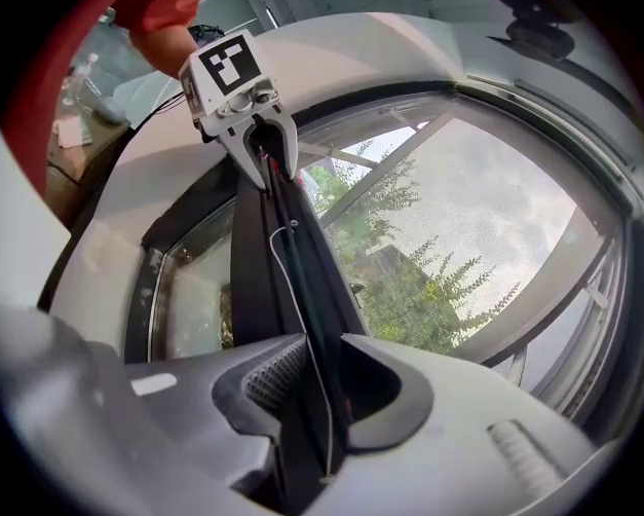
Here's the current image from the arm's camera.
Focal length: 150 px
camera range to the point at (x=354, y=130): 0.408 m
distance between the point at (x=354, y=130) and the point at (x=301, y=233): 0.482 m
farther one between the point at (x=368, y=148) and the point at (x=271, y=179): the point at (x=368, y=148)
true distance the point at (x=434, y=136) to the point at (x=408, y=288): 0.577 m
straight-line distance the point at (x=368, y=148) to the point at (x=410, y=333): 0.614 m
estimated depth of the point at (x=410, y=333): 0.373 m
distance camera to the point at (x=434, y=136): 0.420 m
